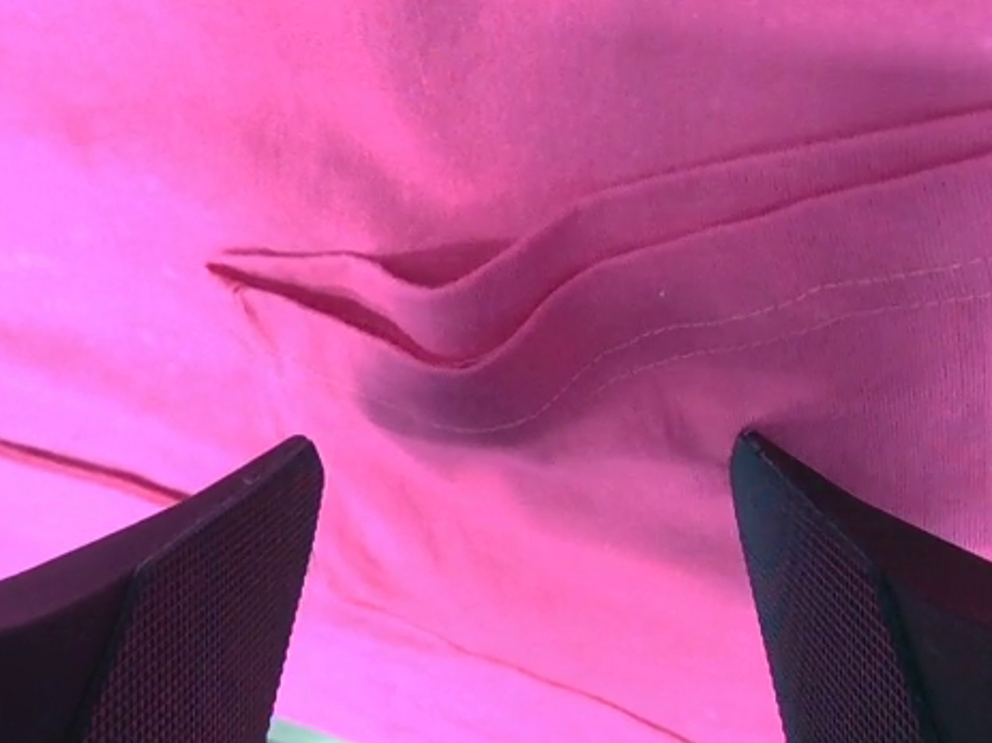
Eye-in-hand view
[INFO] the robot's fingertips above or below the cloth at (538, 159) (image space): below
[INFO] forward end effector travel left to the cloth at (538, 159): 21 mm
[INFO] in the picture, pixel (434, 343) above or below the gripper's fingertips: above
